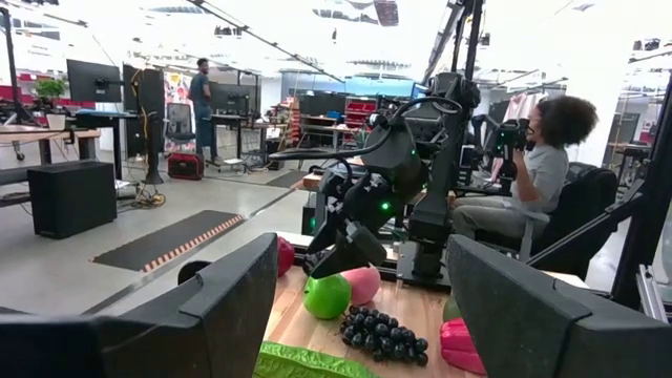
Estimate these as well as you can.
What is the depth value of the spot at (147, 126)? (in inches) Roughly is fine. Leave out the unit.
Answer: 177
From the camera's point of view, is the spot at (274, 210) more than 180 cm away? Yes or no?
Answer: yes
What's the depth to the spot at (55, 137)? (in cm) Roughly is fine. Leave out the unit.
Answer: 302
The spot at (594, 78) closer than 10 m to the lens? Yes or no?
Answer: yes
